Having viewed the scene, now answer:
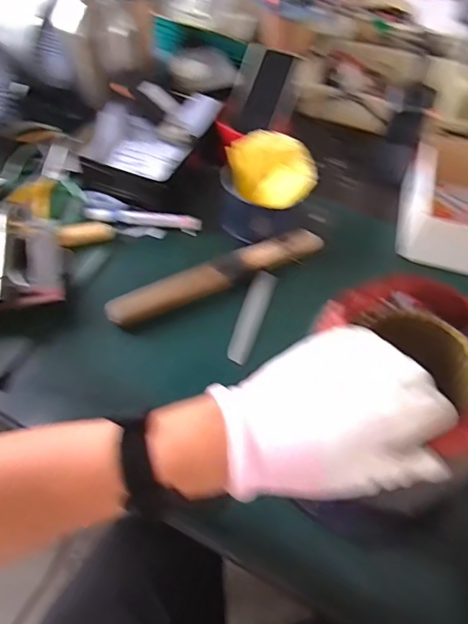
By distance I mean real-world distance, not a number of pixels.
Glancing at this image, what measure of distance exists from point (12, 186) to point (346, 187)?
0.50 meters

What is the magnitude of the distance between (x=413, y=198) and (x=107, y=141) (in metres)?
0.44

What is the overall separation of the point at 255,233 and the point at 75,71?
394 mm

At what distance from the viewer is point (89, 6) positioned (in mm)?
663

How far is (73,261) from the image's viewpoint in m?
0.60

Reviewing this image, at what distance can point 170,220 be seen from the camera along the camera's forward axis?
2.137 ft

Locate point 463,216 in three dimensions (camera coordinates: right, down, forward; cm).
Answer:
(31.1, -13.1, 66.3)

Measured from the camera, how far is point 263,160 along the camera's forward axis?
2.005ft

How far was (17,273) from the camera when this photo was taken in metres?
0.56

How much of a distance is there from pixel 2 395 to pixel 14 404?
1.6 centimetres

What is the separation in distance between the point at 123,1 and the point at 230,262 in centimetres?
43.6

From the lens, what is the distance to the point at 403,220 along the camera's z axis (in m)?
0.64

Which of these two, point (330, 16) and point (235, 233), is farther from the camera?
point (330, 16)

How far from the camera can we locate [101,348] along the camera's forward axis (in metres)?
0.57

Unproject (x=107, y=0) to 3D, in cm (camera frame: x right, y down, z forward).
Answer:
(-18.3, -45.0, 66.3)

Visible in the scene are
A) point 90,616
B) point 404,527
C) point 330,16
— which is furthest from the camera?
point 330,16

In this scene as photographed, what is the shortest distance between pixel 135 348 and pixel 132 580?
9.97 inches

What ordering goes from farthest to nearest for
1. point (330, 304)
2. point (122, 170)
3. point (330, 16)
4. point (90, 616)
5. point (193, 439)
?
point (330, 16)
point (122, 170)
point (90, 616)
point (330, 304)
point (193, 439)

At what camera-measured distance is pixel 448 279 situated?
0.65 meters

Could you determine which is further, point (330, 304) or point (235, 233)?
point (235, 233)

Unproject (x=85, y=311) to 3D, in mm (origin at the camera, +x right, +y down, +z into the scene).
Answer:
(-176, -2, 569)

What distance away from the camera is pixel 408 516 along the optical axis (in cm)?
43.2
